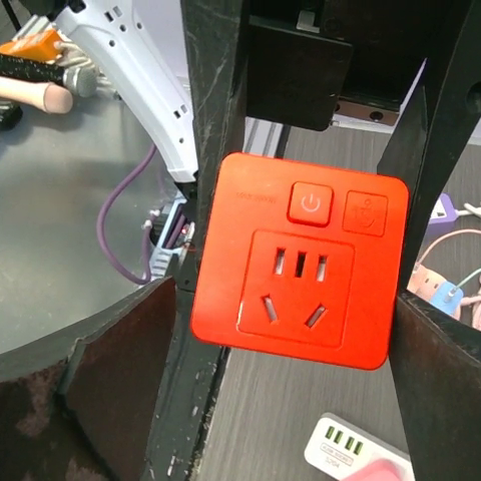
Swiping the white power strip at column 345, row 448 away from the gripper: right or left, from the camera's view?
right

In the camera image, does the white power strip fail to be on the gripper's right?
no

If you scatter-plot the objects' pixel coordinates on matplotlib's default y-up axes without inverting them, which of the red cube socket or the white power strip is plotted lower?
the red cube socket

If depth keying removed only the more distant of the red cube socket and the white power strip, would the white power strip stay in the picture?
no

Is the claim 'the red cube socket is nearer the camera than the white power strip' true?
yes

